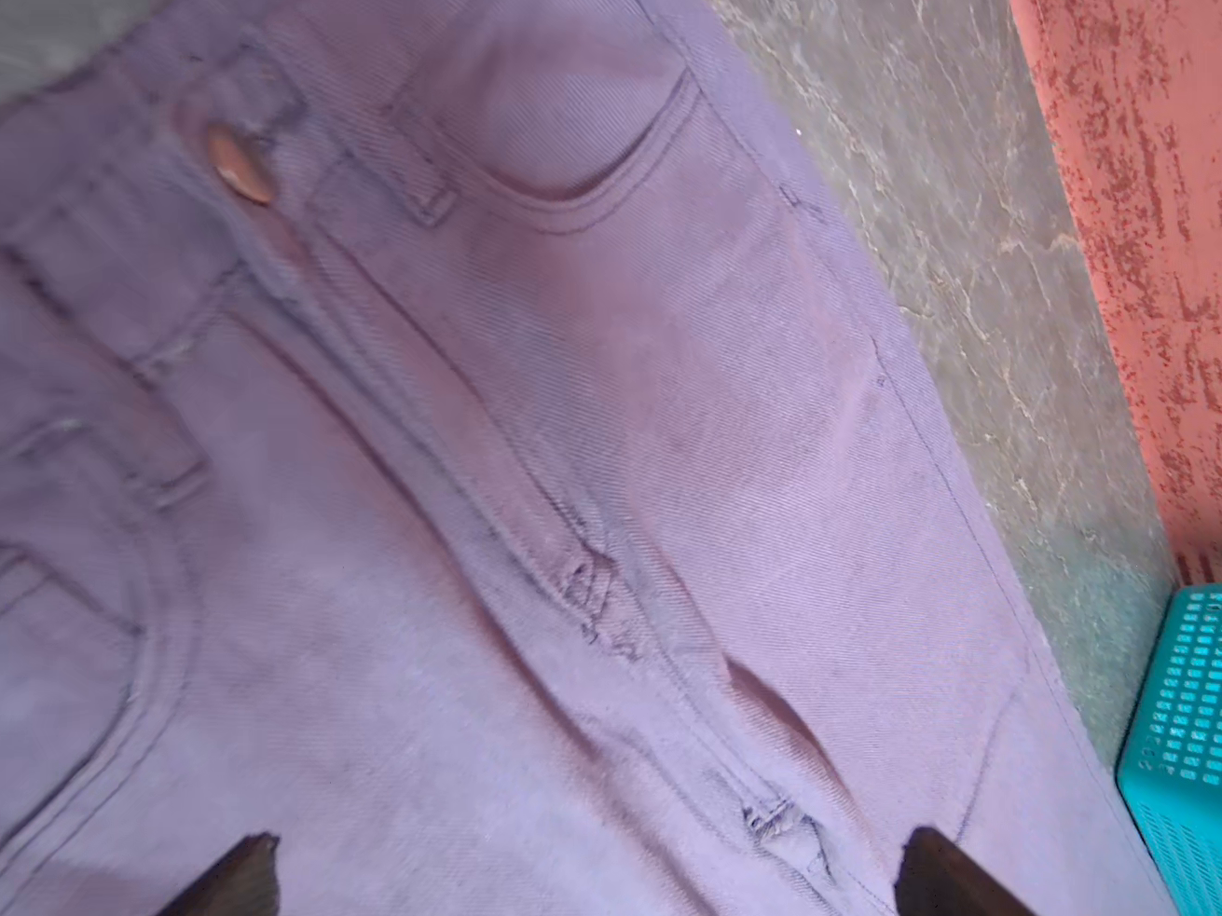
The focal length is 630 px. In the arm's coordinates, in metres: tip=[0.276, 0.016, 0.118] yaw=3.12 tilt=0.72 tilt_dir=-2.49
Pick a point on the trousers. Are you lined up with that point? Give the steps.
Trousers: pixel (400, 503)
Spot straight below the gripper: (384, 682)
Gap right in the image ≈ 0.005 m
Gap up in the image ≈ 0.049 m
Image right, in the arm's axes = (cos(yaw), sin(yaw)) = (cos(3.12), sin(3.12)) = (-1.000, 0.022)
Image up, in the arm's axes = (-sin(yaw), cos(yaw)) = (-0.022, -1.000)
Move = gap right * image right + gap up * image up = 0.005 * (-1.000, 0.022) + 0.049 * (-0.022, -1.000) = (-0.006, -0.049) m
New position = tip + move = (0.276, 0.016) + (-0.006, -0.049) = (0.270, -0.033) m
Distance to move = sqrt((-0.006)^2 + (-0.049)^2) = 0.049 m
Lined up (within 0.02 m)? 0.049 >= 0.02, so no
